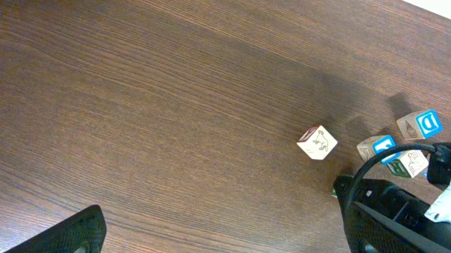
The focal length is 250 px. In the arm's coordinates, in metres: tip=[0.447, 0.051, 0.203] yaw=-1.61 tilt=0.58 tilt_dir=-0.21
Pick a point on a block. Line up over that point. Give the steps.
Block: pixel (317, 142)
Going straight down, the gripper lands at: (206, 177)
Gap right in the picture ≈ 0.131 m
Gap up in the picture ≈ 0.043 m
Picture right, in the arm's axes = (cos(yaw), sin(yaw)) = (cos(-1.61), sin(-1.61)) = (-0.039, -0.999)
Picture up, in the arm's axes = (-sin(yaw), cos(yaw)) = (0.999, -0.039)
Move = gap right × picture right + gap up × picture up = 0.131 × (-0.039, -0.999) + 0.043 × (0.999, -0.039) = (0.038, -0.133) m
Goal = tip + move = (0.447, 0.051) + (0.038, -0.133) = (0.485, -0.082) m
Distance to move = √(0.038² + (-0.133)²) = 0.138 m
Lined up to begin with (within 0.02 m)? 0.138 ≥ 0.02, so no
